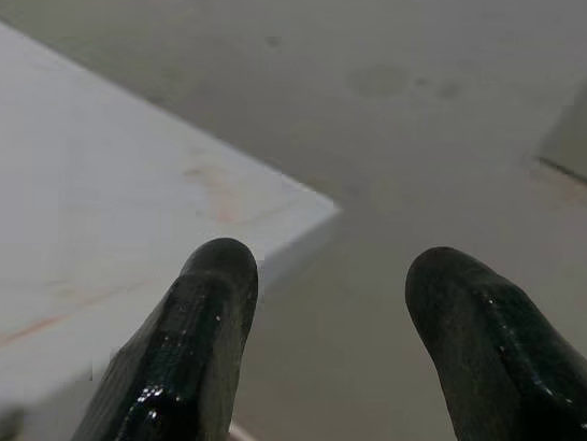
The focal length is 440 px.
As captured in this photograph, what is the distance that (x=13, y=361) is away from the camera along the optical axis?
0.182 metres

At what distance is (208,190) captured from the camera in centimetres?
38.0

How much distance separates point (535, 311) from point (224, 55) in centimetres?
80.9

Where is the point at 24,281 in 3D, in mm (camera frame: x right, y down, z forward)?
(-135, 31, 222)

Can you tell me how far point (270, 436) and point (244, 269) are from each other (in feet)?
3.054

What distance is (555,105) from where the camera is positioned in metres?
0.538

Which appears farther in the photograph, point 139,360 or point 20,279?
point 20,279

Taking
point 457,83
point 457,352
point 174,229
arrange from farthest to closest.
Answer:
point 457,83
point 174,229
point 457,352

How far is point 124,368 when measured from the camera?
0.204ft

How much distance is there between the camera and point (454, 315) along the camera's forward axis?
0.081 metres

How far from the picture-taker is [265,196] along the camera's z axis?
0.408m

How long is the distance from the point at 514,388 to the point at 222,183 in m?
0.362

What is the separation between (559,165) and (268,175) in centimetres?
37.9

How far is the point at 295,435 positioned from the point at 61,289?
2.549 ft

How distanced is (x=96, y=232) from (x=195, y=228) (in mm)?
67

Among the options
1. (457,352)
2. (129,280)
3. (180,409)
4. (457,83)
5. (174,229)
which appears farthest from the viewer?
(457,83)

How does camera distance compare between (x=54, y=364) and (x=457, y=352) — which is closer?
(x=457, y=352)

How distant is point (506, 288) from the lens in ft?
0.249

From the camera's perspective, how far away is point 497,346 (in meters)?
0.065

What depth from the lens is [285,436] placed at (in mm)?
892

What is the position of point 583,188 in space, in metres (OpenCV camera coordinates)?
(0.367, -0.040, 0.544)

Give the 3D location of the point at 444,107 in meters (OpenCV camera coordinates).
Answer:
(0.209, -0.156, 0.600)

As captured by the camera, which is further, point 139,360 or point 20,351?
point 20,351
